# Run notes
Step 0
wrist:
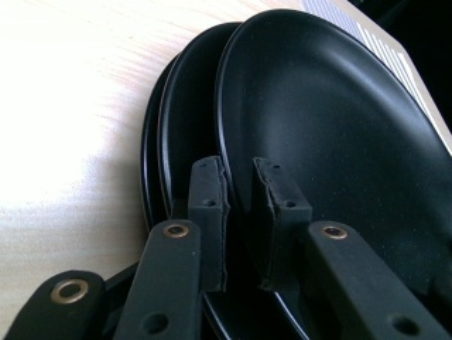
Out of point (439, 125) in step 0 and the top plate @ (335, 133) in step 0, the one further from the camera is point (439, 125) in step 0.
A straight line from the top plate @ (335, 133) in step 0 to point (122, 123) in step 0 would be 14.0cm long.
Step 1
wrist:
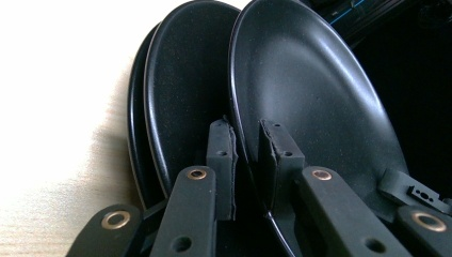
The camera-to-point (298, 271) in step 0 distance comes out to 7.8cm.
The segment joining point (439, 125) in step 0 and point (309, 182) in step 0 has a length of 47.9cm.
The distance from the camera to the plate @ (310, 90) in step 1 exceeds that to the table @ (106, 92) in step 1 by 8.1cm.
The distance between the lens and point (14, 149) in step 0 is 11.0cm.
